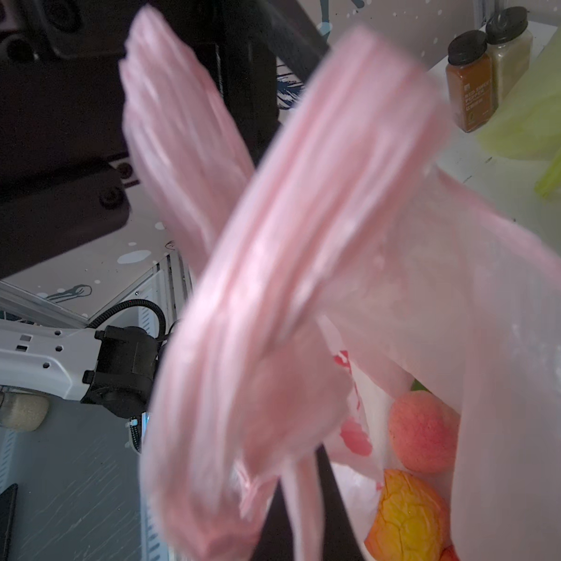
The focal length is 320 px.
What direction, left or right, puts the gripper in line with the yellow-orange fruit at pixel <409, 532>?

right

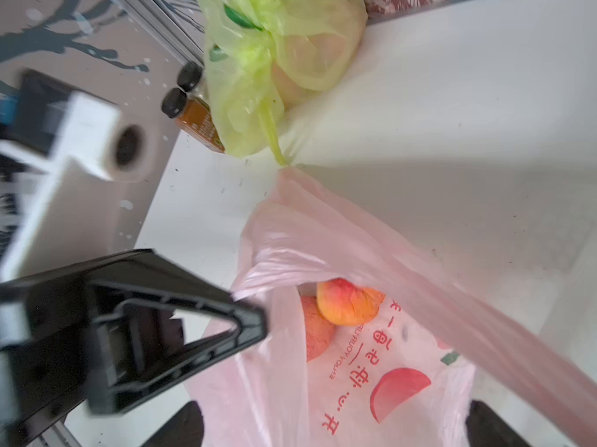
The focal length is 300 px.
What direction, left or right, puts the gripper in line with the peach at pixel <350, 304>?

right

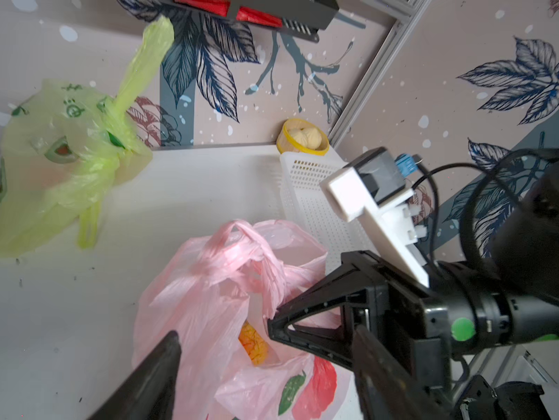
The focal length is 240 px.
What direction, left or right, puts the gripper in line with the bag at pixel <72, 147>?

left

